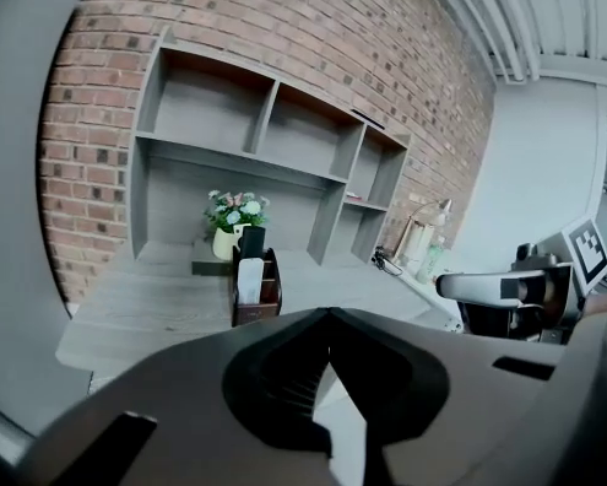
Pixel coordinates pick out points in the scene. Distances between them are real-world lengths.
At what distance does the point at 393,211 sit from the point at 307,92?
785 mm

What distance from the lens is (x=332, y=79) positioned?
523 millimetres

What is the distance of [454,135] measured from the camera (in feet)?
2.965

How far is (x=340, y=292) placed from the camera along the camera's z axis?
59.7cm

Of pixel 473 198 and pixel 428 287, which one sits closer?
pixel 428 287

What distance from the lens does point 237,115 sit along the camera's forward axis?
1.596 ft

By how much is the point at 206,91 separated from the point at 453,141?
145.0 centimetres

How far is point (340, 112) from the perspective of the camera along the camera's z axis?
1.589ft

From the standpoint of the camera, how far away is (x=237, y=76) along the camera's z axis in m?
0.382

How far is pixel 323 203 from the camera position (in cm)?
72.4

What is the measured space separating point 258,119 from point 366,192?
0.560 m

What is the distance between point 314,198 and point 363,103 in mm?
454

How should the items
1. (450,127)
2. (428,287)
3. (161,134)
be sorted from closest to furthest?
(161,134)
(428,287)
(450,127)

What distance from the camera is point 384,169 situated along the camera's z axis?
74.1cm

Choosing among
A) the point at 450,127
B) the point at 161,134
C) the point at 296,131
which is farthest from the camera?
the point at 450,127

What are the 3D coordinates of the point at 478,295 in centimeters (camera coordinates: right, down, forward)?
(14.5, 4.9, 11.5)

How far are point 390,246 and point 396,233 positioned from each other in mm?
87

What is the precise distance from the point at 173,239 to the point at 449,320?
41.84 inches

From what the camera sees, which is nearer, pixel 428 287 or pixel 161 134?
pixel 161 134

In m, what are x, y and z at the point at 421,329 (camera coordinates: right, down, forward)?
(0.050, 0.039, 0.068)

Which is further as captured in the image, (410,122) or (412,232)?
(412,232)

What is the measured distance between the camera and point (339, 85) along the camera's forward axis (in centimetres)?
54.2

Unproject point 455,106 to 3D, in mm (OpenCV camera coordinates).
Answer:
(1007, -904, 791)
